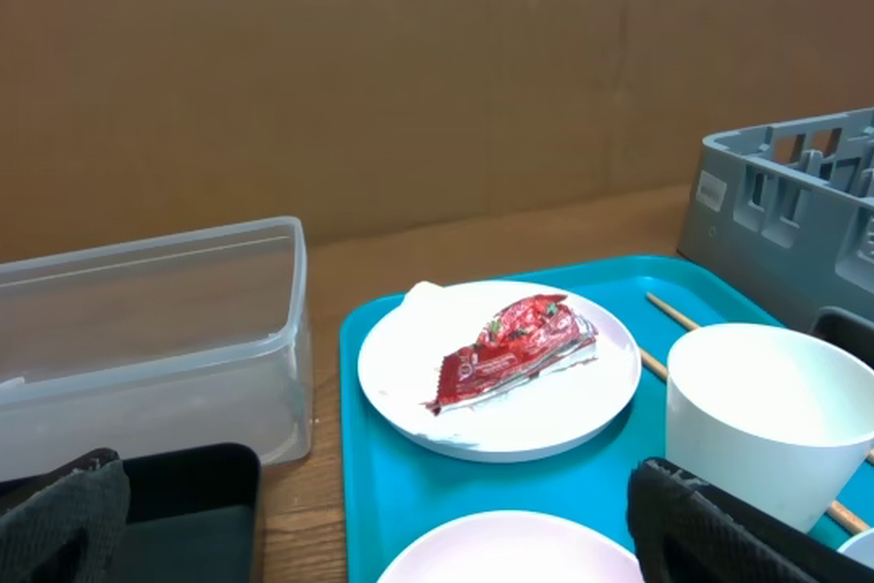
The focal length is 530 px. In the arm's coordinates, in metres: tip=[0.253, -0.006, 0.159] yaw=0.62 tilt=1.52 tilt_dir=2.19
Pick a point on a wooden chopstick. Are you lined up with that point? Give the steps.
Wooden chopstick: pixel (675, 314)
Spot straight below the gripper: below the picture
Gap right in the picture ≈ 0.206 m
Gap up in the picture ≈ 0.268 m
Picture right, in the arm's axes = (cos(yaw), sin(yaw)) = (cos(0.62), sin(0.62)) = (0.814, 0.581)
Picture up, in the arm's axes = (-sin(yaw), cos(yaw)) = (-0.581, 0.814)
Move = gap right * picture right + gap up * picture up = 0.206 * (0.814, 0.581) + 0.268 * (-0.581, 0.814) = (0.012, 0.338) m
New position = tip + move = (0.253, -0.006) + (0.012, 0.338) = (0.265, 0.332) m
Length of the move = sqrt(0.012^2 + 0.338^2) = 0.338 m
Lined up (within 0.02 m)? 0.338 >= 0.02, so no
